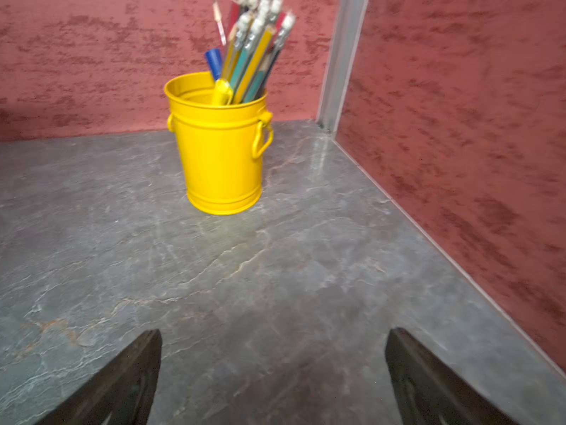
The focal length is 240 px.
Relative to the camera, the yellow bucket at column 222, row 154 sits at a depth of 220 millimeters.
From the camera's viewpoint, the farther of the spot at column 169, row 82 and the spot at column 495, row 169 is the spot at column 495, row 169.
Depth comparison of the spot at column 518, row 149 and the spot at column 431, row 72: the farther is the spot at column 431, row 72.
The camera depth at the spot at column 197, row 288 is 203 millimeters.
The distance from the camera to the spot at column 530, row 215 is 244 millimeters.
The direct distance between the yellow bucket at column 222, row 154 and the spot at column 518, row 149 works out to 287 millimeters.
